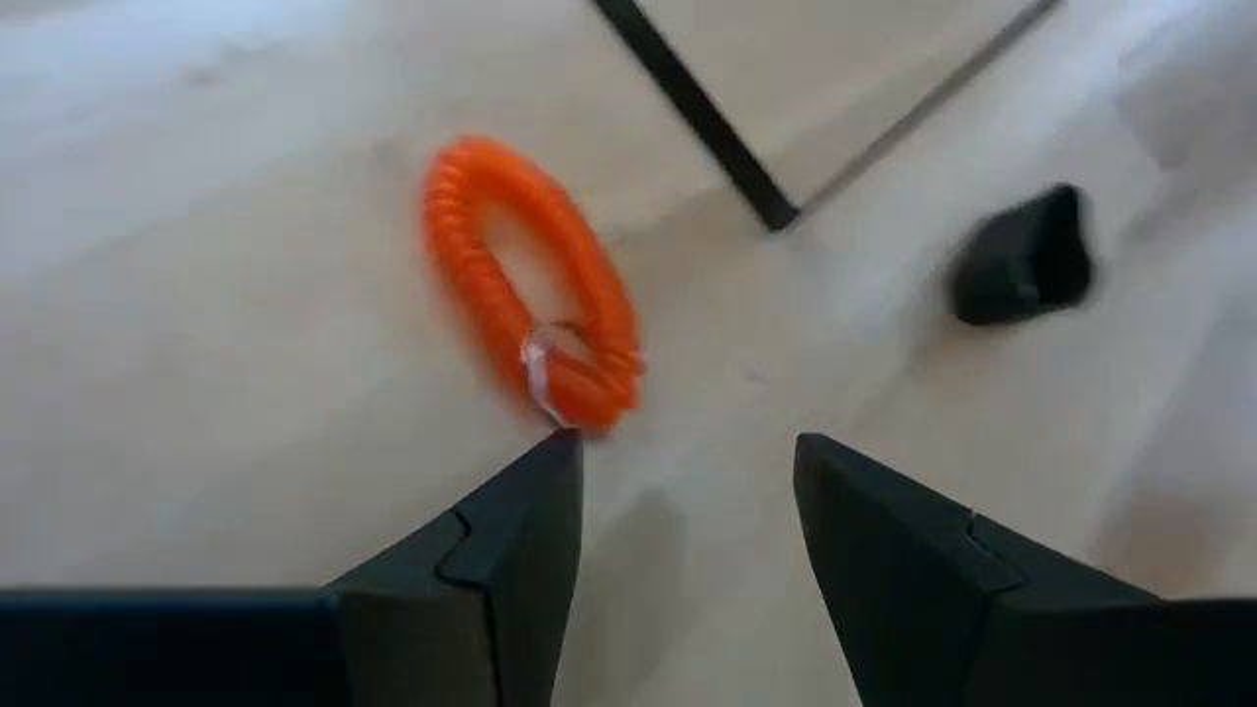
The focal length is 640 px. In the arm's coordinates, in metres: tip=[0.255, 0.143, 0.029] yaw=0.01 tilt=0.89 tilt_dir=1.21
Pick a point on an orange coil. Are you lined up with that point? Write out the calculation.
Orange coil: pixel (478, 175)
Spot straight below the gripper: (644, 496)
Gap right in the image ≈ -0.040 m
Gap up in the image ≈ 0.058 m
Image right, in the arm's axes = (cos(yaw), sin(yaw)) = (cos(0.01), sin(0.01)) = (1.000, 0.010)
Image up, in the arm's axes = (-sin(yaw), cos(yaw)) = (-0.010, 1.000)
Move = gap right × image right + gap up × image up = -0.040 × (1.000, 0.010) + 0.058 × (-0.010, 1.000) = (-0.041, 0.058) m
Goal = tip + move = (0.255, 0.143) + (-0.041, 0.058) = (0.214, 0.201) m
Distance to move = √((-0.041)² + 0.058²) = 0.071 m
Lined up (within 0.02 m)? 0.071 ≥ 0.02, so no
